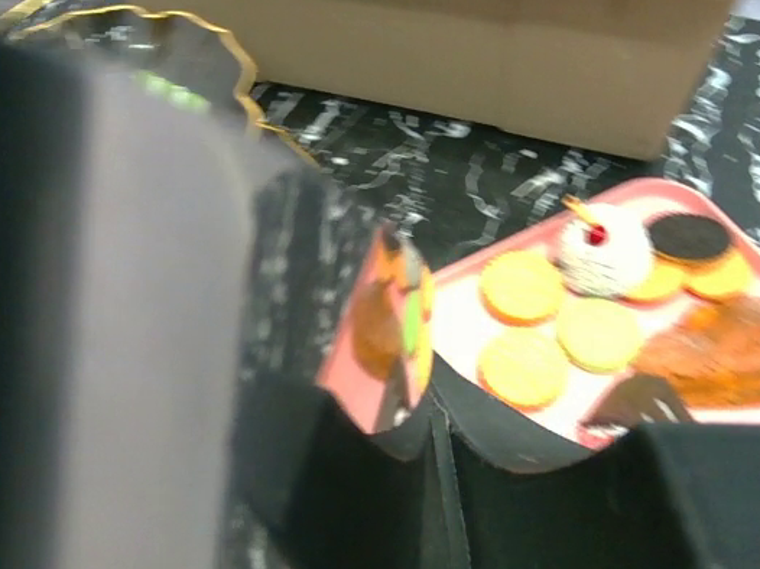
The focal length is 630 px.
Question: How wide should I open the fingers to get around the small cherry-topped pastry @ [603, 241]? I need it in meters. Reply in plain English.
Answer: I'd put it at 0.054 meters.

Question: Estimate the distance between the camera and the tan toolbox. I need it in meters. Reply in plain English.
Answer: Roughly 0.360 meters.

Question: Next, the distance between the small cherry-topped pastry @ [603, 241] and the tan toolbox @ [526, 22]. I need it in meters. Reply in plain English.
Answer: Estimated: 0.134 meters.

Question: Estimate the camera's range to the small cherry-topped pastry @ [603, 241]. I need it in meters. Reply in plain English.
Answer: Somewhere near 0.360 meters.

